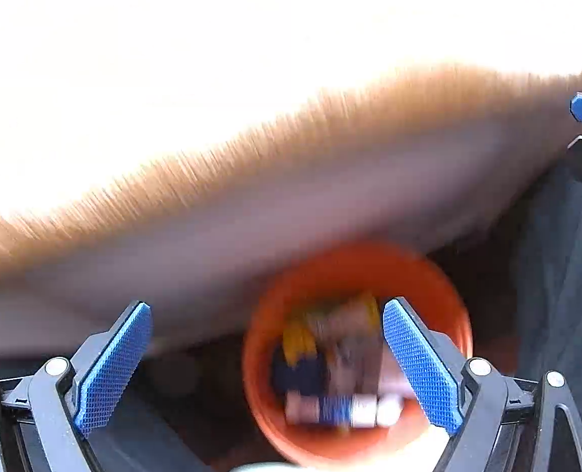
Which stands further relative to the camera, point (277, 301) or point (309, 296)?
point (309, 296)

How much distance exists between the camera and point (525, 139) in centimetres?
20.5

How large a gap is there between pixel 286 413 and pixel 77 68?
39.1cm

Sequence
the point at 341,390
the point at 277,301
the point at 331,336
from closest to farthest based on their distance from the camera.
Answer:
the point at 277,301 → the point at 341,390 → the point at 331,336

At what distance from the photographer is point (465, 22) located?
127mm

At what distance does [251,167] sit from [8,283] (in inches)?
5.46

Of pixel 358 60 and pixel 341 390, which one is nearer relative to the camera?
pixel 358 60

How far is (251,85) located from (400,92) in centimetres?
6.5

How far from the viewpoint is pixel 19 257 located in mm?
96

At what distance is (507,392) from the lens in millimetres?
59

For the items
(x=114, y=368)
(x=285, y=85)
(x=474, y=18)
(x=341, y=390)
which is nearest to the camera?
(x=114, y=368)

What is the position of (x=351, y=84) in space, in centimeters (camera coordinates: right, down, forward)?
(2.5, -6.1, 11.3)

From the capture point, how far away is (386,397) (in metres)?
0.33

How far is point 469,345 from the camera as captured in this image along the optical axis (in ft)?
0.90

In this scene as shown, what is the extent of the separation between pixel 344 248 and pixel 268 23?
0.24 metres

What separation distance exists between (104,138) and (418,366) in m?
0.14

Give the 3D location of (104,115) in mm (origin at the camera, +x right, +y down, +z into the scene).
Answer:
(-73, -47, 99)

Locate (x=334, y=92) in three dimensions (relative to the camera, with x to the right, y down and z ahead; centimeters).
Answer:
(1.8, -5.6, 11.2)

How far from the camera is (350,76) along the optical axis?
0.368ft

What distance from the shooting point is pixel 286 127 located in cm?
11.1

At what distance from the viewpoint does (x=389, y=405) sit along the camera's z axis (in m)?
0.33

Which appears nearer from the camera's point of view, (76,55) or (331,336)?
(76,55)

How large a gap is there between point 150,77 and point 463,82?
0.15 m
